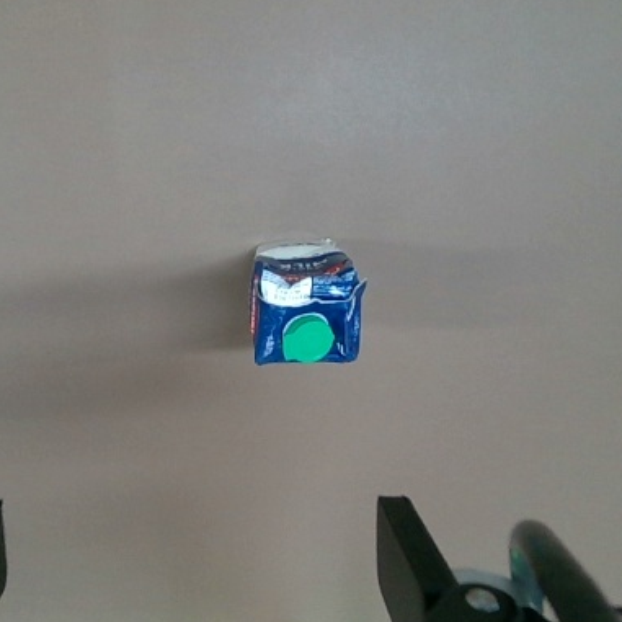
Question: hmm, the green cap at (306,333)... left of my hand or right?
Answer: right

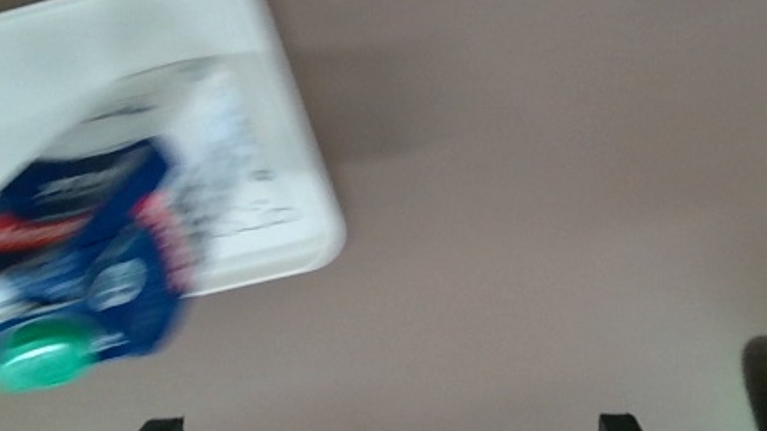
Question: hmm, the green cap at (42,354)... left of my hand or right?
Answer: left

